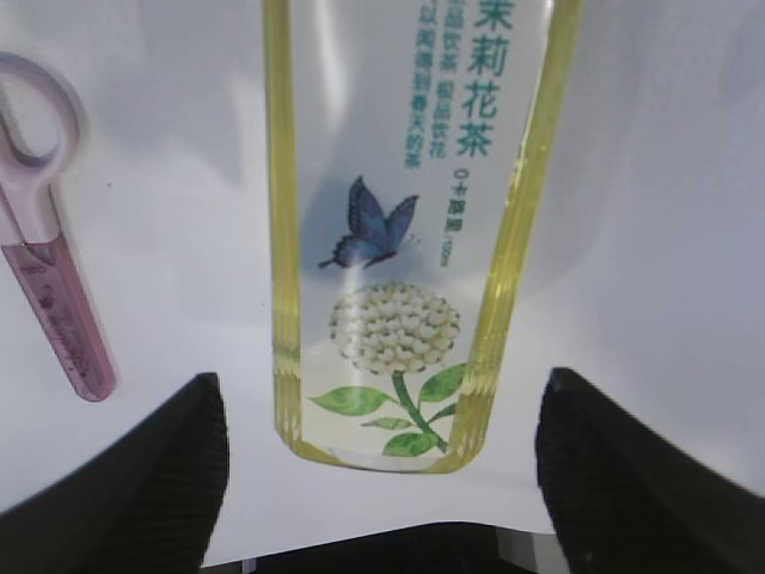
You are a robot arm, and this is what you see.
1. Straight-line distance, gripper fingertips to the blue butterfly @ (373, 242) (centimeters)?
The blue butterfly @ (373, 242) is 3.0 centimeters away.
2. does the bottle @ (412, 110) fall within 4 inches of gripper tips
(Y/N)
Y
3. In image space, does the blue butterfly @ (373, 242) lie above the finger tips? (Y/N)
Y.
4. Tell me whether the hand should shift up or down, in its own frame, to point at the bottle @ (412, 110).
You'd move up.
